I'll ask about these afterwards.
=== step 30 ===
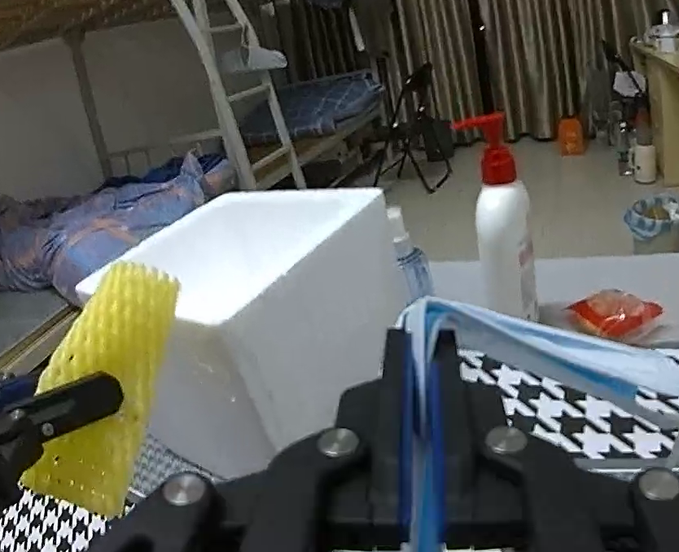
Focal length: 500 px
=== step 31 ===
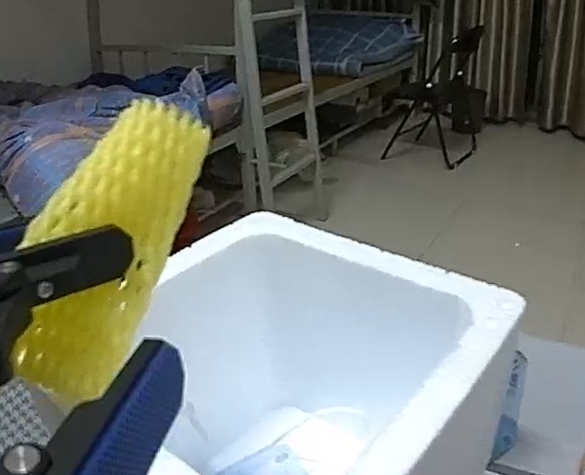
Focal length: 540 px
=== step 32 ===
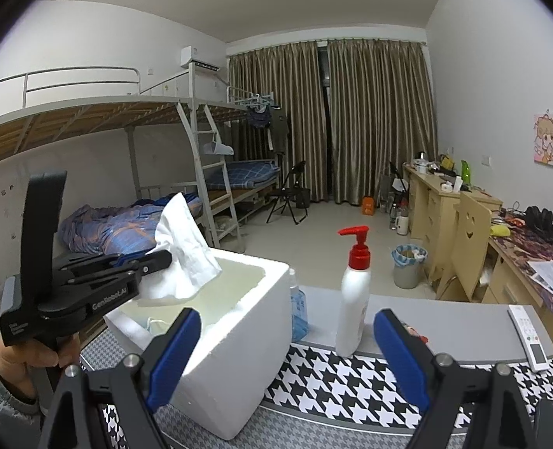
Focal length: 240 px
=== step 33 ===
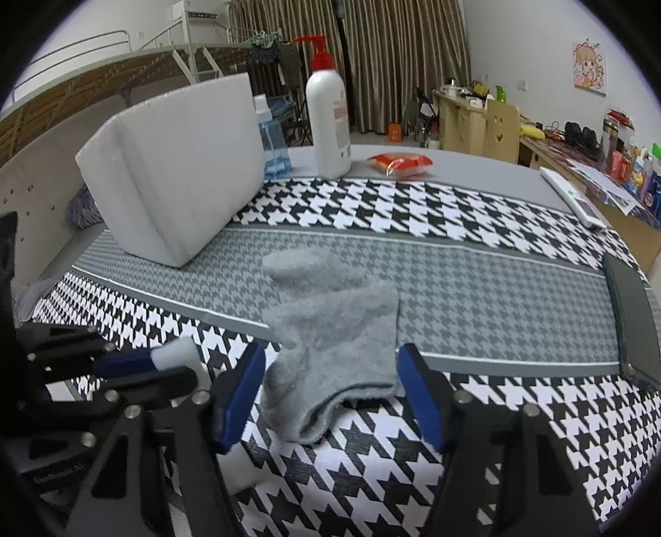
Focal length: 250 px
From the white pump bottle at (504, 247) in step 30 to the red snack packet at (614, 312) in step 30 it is 12 cm.
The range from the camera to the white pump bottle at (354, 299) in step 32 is 27 cm.
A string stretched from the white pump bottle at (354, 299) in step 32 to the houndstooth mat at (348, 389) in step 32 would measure 13 cm.
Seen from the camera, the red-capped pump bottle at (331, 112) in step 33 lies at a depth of 25 cm.
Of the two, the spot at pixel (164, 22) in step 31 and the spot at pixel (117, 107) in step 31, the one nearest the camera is the spot at pixel (117, 107) in step 31.
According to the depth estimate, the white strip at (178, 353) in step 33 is 11 cm from the camera.
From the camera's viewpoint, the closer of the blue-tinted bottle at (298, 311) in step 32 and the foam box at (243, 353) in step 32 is the foam box.
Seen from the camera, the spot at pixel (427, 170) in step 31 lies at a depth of 283 cm.
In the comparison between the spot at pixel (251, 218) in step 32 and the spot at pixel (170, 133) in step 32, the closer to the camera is the spot at pixel (170, 133) in step 32.
